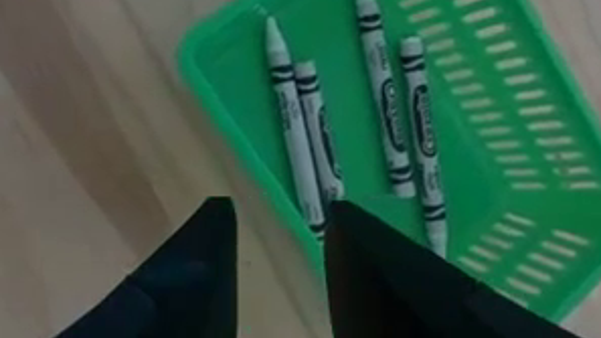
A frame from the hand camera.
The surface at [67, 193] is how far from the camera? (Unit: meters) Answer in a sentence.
The depth of the surface at [67, 193] is 0.224 m.
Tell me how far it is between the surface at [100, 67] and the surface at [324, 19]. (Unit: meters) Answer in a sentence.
The 3D distance between the surface at [100, 67] and the surface at [324, 19] comes to 0.088 m.
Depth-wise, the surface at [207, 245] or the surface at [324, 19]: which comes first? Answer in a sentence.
Comparing how far the surface at [207, 245] and the surface at [324, 19] are from the camera, the nearer is the surface at [207, 245].
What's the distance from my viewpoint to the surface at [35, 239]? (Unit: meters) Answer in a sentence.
The distance between the lens and the surface at [35, 239] is 0.220 m.
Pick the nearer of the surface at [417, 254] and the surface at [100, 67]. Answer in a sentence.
In the depth comparison of the surface at [417, 254] and the surface at [100, 67], the closer one is the surface at [417, 254].
